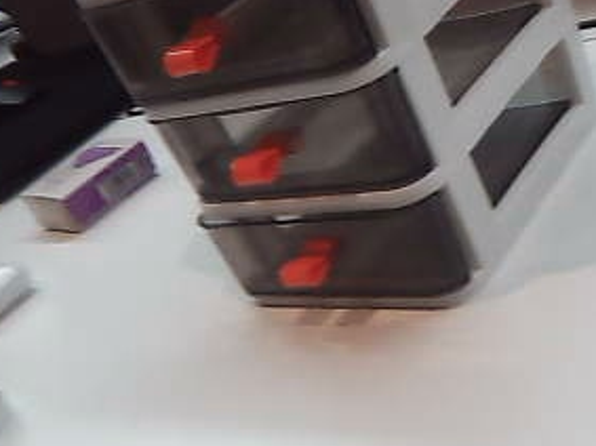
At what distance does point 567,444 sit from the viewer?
0.291m

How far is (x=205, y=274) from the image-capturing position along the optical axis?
521mm

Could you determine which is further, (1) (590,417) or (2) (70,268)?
(2) (70,268)

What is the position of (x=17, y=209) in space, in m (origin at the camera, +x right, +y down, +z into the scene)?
(-0.210, -0.008, 0.765)

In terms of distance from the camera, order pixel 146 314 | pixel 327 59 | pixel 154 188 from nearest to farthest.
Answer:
pixel 327 59, pixel 146 314, pixel 154 188

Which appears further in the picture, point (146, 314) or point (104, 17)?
point (146, 314)

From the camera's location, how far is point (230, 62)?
14.77 inches

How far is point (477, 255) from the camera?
0.385 meters

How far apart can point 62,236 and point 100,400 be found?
0.236 m

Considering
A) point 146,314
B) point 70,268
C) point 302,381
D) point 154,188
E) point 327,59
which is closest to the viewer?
point 327,59

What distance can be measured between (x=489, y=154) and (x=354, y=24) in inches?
4.81

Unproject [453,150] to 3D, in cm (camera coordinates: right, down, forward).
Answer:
(6.1, -2.9, 37.5)

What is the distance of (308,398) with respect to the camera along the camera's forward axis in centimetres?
37.9

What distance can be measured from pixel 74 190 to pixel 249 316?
23.9cm

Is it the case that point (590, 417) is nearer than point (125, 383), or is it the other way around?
point (590, 417)

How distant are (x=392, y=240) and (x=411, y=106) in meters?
0.056

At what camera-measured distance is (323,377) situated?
0.387 metres

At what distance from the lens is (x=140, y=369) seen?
0.462 meters

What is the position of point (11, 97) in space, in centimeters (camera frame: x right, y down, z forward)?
(-25.5, -11.0, 92.6)

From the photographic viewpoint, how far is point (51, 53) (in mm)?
1113

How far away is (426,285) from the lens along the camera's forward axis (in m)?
0.386

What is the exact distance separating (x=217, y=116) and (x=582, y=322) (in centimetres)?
16.9

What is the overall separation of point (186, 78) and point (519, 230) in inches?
5.98
